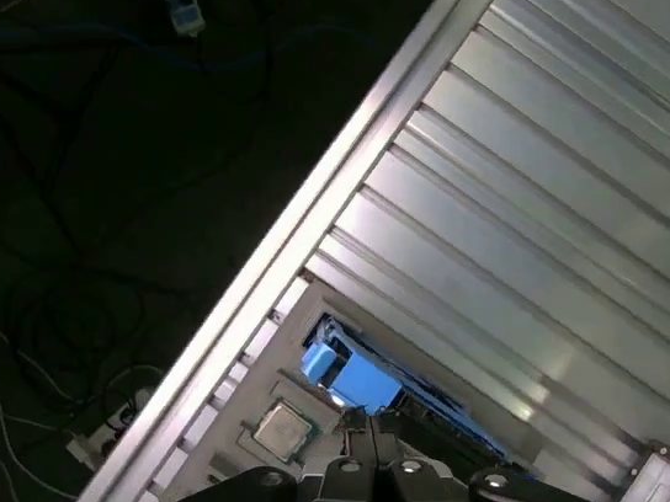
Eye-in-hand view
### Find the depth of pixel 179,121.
1.184 m

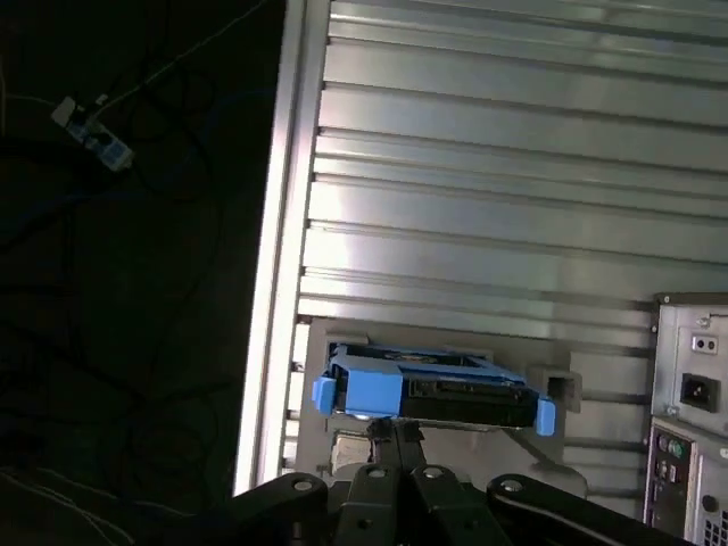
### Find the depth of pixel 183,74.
1.190 m

